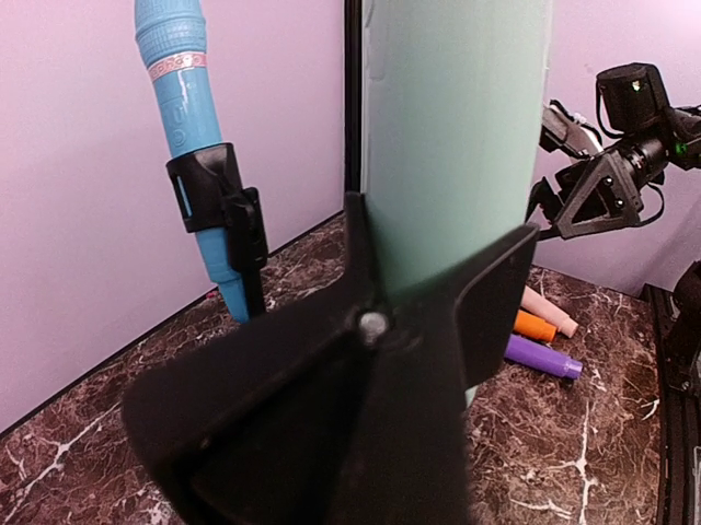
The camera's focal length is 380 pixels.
Prompt: please estimate depth for the point at (266, 175)
Use cm. Digits only.
Response: 68.3

Prompt: How far away does the point at (144, 170) sit from the point where this was shot (cm)? Digits only.
Response: 47.0

Prompt: distance from camera to the point at (548, 144) (cm)? Digits only.
Response: 31.6

Prompt: Which object has the greater depth, the point at (658, 352) or the point at (138, 471)?
Response: point at (658, 352)

Prompt: Which of the point at (519, 403) and the point at (296, 97) is at the greater distance from the camera?
Response: point at (296, 97)

Prompt: What's the as-the-crow-flies distance from the point at (519, 403) to the point at (658, 352) (cm)? Digits only.
Response: 29.9

